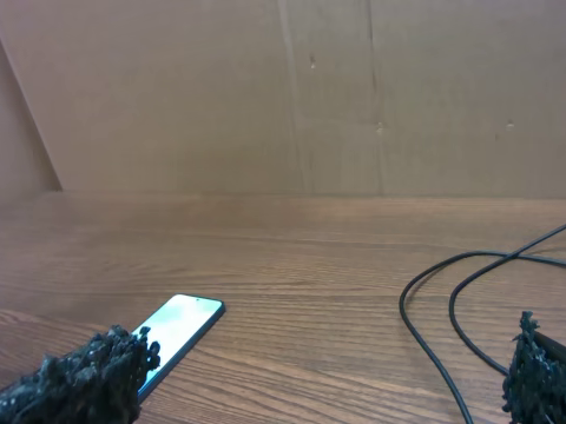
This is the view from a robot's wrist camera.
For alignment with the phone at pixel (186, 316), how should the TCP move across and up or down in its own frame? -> Move 0.159 metres left and 0.206 metres down.
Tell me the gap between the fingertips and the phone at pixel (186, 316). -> 0.365 metres in a straight line.
